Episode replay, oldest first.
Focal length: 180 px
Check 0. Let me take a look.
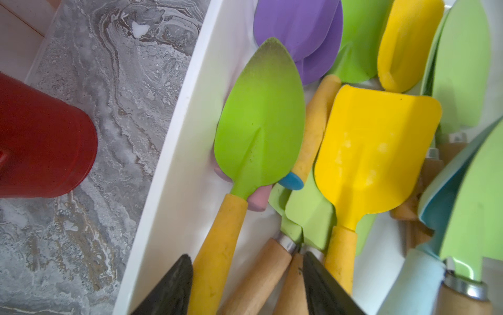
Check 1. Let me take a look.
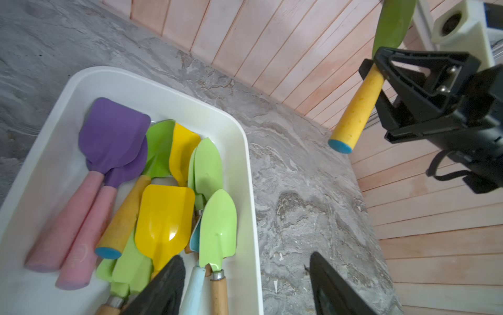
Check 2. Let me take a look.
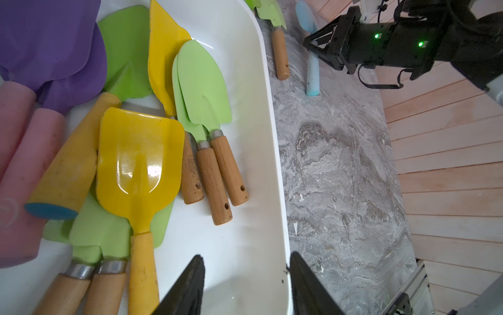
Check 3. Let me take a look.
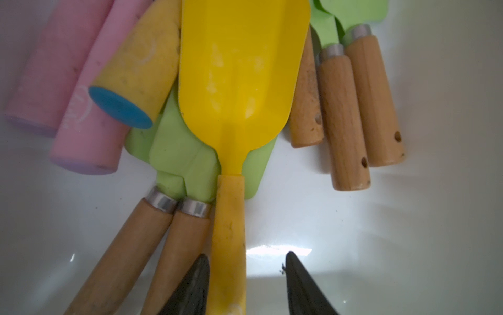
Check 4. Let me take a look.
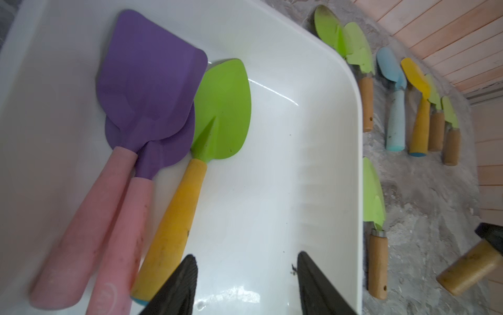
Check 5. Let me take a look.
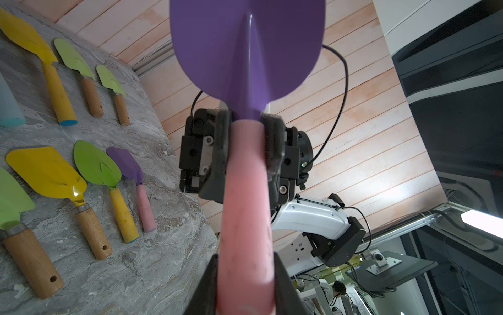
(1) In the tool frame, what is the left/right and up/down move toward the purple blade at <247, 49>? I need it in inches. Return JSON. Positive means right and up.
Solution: {"right_in": 0.0, "up_in": 3.8}
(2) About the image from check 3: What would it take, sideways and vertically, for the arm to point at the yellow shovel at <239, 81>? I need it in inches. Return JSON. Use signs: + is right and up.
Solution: {"right_in": -0.2, "up_in": 3.2}
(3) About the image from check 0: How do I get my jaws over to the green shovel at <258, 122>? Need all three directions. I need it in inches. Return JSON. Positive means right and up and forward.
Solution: {"right_in": 0.3, "up_in": 2.2, "forward_in": 2.1}
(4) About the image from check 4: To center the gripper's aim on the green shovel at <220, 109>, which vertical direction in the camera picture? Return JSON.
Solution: {"answer": "up"}
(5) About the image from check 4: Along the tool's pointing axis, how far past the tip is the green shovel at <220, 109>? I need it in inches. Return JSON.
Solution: {"answer_in": 4.7}
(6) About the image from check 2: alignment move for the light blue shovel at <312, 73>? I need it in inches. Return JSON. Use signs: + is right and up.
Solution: {"right_in": 5.2, "up_in": 3.0}
